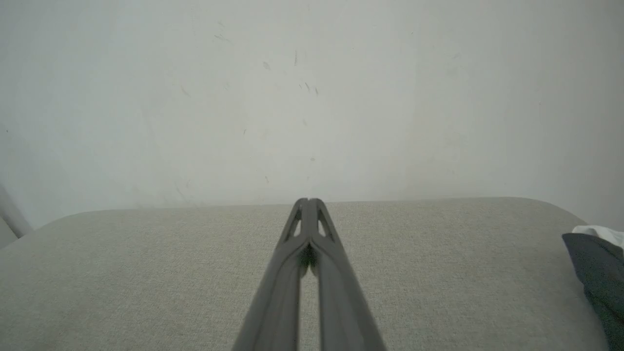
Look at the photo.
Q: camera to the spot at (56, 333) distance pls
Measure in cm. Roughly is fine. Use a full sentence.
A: Looking through the camera, the spot at (56, 333) is about 23 centimeters away.
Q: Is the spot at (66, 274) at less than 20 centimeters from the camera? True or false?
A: False
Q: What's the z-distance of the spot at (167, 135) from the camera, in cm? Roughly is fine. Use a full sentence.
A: From the lens, the spot at (167, 135) is about 59 centimeters away.
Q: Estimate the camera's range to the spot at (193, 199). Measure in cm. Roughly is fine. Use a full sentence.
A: Measured from the camera, the spot at (193, 199) is 67 centimeters away.
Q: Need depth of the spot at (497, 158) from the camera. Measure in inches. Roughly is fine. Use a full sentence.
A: The camera is separated from the spot at (497, 158) by 20 inches.
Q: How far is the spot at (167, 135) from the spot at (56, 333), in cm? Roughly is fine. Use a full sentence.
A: The Euclidean distance from the spot at (167, 135) to the spot at (56, 333) measures 45 centimeters.
